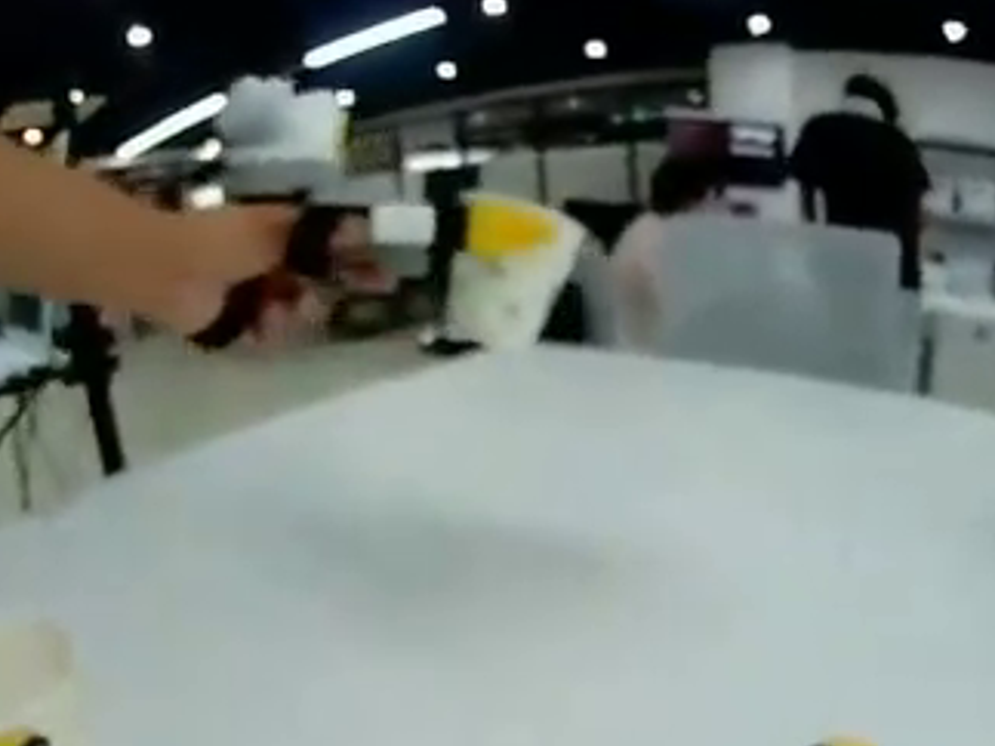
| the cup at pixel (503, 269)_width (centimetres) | 6 |
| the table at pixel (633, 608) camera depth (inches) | 16 |
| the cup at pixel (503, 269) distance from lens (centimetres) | 34 |
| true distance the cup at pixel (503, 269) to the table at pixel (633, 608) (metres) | 0.23 |
